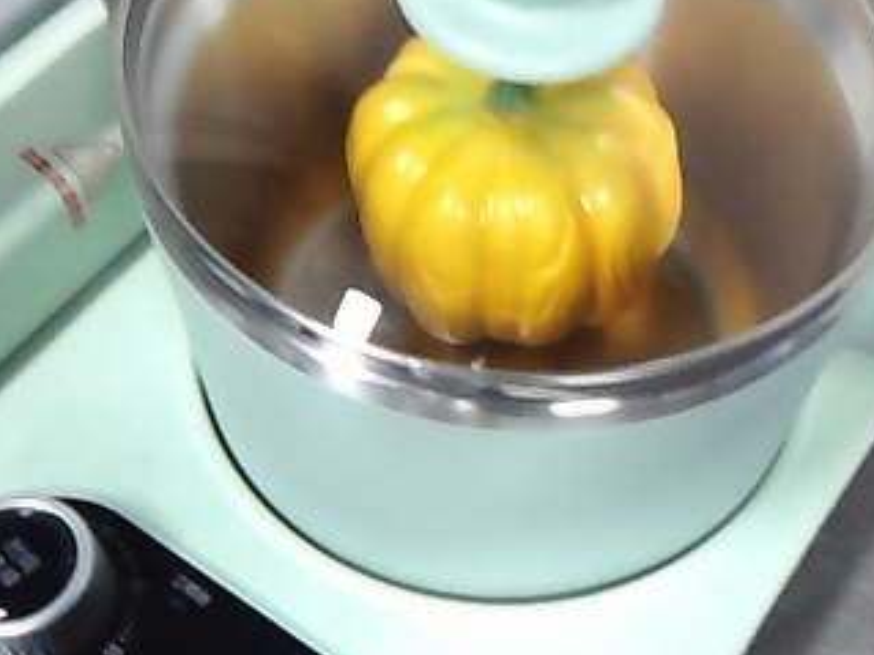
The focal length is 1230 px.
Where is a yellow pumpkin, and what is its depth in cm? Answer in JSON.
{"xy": [516, 204], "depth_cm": 27.4}
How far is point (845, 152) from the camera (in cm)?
25.1
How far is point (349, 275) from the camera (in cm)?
30.5
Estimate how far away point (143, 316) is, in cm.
31.2
